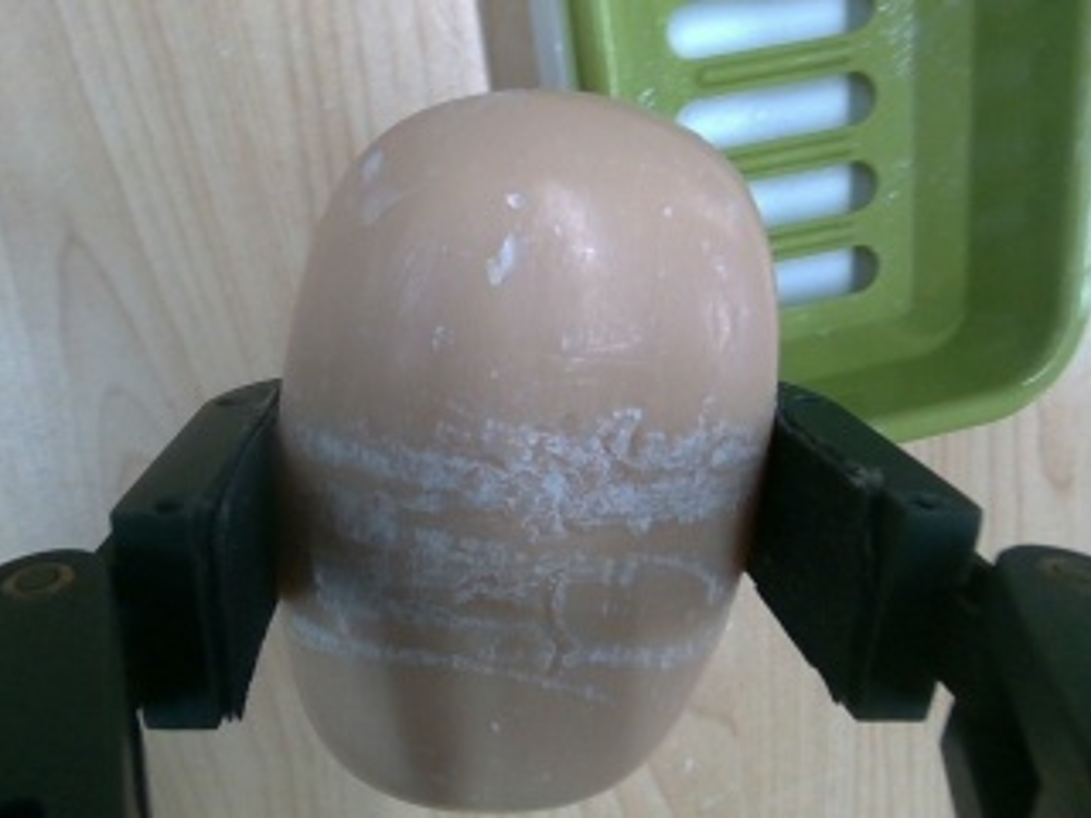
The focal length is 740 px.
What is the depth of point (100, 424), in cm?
15.4
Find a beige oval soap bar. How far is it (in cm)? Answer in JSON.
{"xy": [533, 362], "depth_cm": 6.6}
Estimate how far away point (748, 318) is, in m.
0.071
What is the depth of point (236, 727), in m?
0.179
